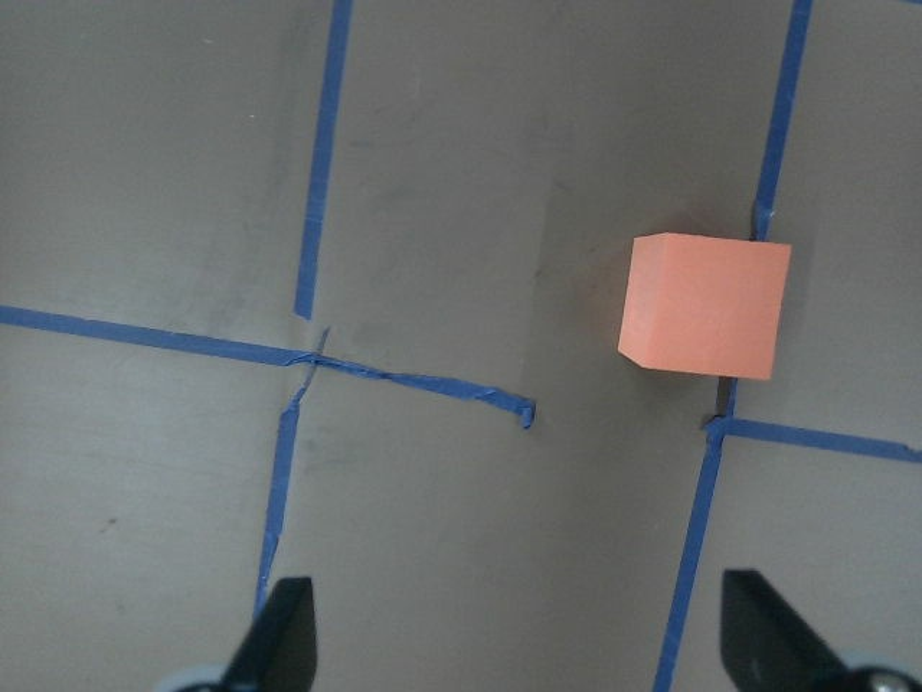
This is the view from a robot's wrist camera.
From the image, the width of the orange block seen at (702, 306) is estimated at 74 mm.
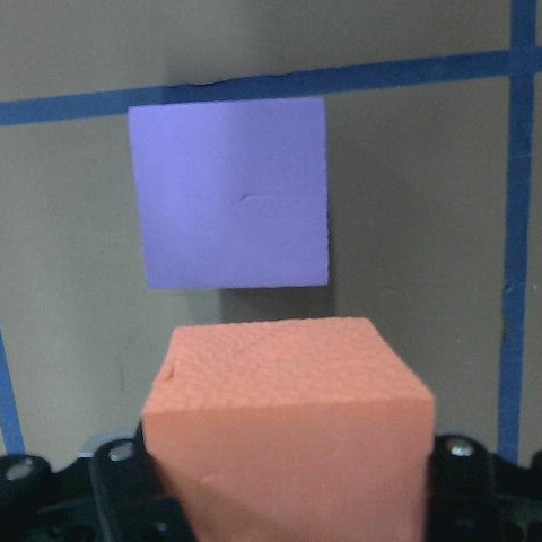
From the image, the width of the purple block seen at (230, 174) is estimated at 60 mm.
